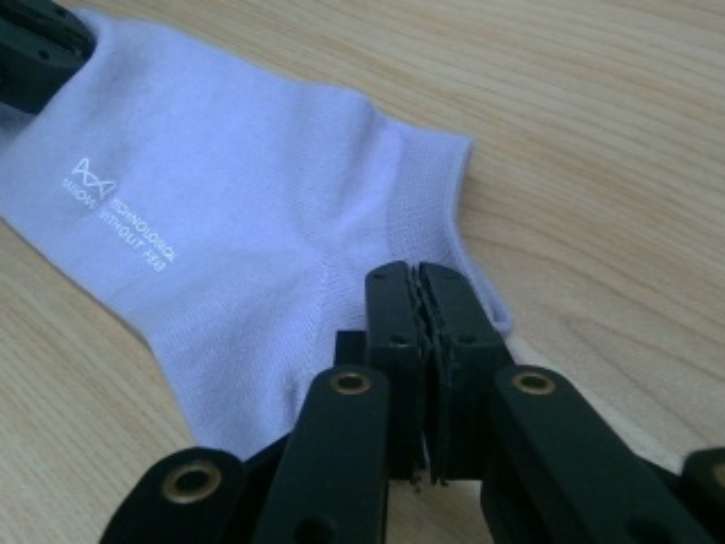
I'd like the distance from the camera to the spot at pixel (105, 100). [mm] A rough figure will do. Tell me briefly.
It's roughly 146 mm from the lens.

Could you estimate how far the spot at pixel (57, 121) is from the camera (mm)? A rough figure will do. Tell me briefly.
About 143 mm from the camera.

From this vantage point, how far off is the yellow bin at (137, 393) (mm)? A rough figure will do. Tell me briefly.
I don't see the yellow bin anywhere in the frame.

